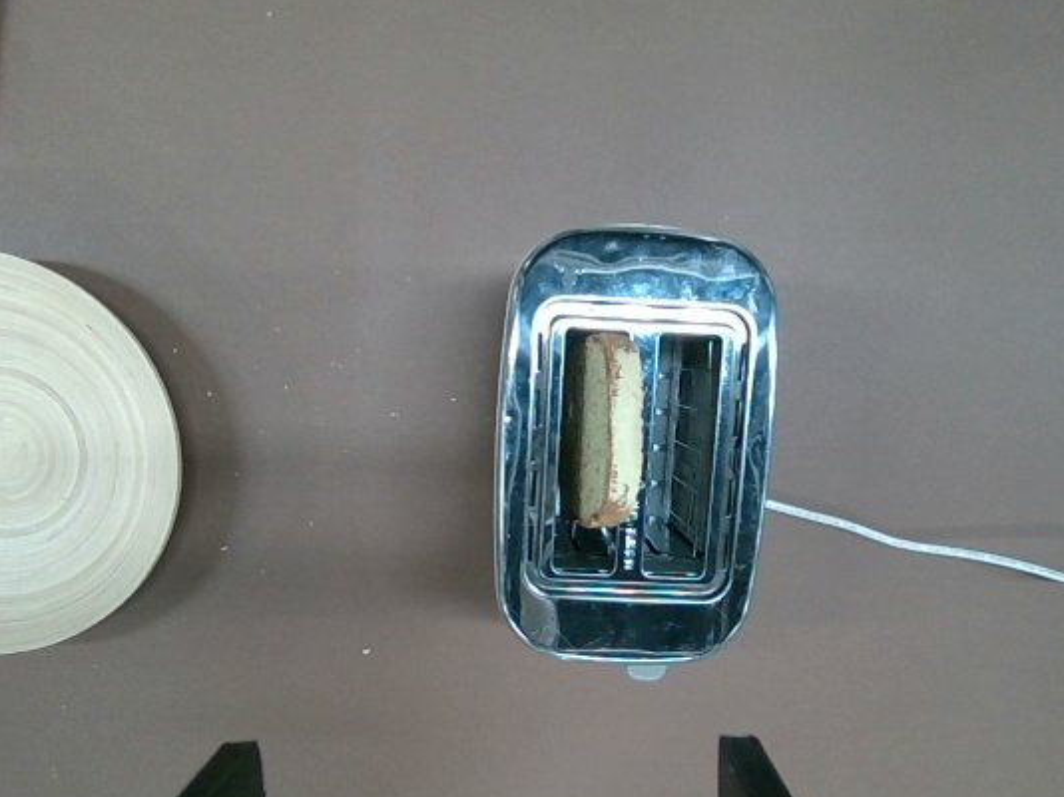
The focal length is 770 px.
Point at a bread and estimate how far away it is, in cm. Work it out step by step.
Position in the image: (602, 437)
Endpoints: (601, 333), (601, 527)
Apparent size = 527 - 333 = 194 px
Real size ≈ 10.1 cm
Depth = focal length × real size / apparent size = 770 × 10.1 / 194 = 40.1 cm
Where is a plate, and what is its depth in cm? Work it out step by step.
Position in the image: (40, 467)
Endpoints: (40, 267), (40, 646)
Apparent size = 646 - 267 = 379 px
Real size ≈ 28.8 cm
Depth = focal length × real size / apparent size = 770 × 28.8 / 379 = 58.5 cm
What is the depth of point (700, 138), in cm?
57.8
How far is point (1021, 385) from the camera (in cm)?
61.3
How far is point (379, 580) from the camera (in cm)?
62.0
